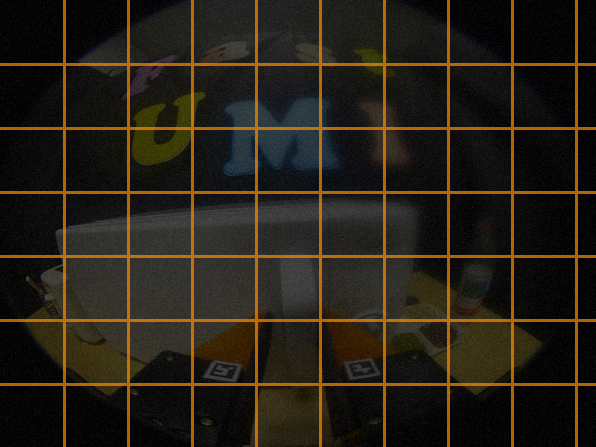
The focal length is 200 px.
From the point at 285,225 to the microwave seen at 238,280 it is 52 mm.
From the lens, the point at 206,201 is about 543 mm away.
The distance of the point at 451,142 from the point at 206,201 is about 916 mm.
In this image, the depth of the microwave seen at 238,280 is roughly 123 mm.
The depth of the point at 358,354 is 76 mm.
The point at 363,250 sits 129 mm from the camera.
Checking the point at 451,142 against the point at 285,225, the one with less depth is the point at 285,225.
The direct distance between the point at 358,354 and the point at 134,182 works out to 759 mm.
